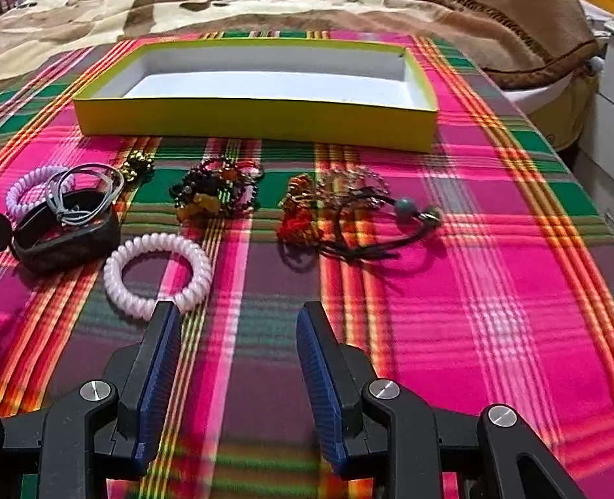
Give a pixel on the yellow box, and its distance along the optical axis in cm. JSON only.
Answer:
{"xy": [257, 118], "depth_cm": 26.7}

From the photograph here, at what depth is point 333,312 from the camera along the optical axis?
18.0cm

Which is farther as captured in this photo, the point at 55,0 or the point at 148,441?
the point at 55,0

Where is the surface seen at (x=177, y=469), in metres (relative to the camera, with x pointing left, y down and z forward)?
(0.043, 0.081, 0.124)

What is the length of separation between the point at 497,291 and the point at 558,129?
78.3 centimetres

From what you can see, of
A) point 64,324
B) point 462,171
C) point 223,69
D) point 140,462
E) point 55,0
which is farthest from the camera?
point 55,0

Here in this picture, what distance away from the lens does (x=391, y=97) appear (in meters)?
0.338

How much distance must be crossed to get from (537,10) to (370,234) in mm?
846

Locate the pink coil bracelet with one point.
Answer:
(157, 274)

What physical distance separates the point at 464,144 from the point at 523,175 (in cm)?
5.2

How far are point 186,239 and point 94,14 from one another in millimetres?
983

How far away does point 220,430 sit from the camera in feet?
0.450

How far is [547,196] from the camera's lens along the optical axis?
247 mm

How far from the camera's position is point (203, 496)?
0.387ft

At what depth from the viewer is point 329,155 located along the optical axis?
0.269 m

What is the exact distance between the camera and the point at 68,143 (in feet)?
0.912

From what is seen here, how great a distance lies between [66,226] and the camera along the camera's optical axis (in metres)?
0.197

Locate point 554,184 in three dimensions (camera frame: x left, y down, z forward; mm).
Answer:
(-188, -43, 258)

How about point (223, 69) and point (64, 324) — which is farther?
point (223, 69)
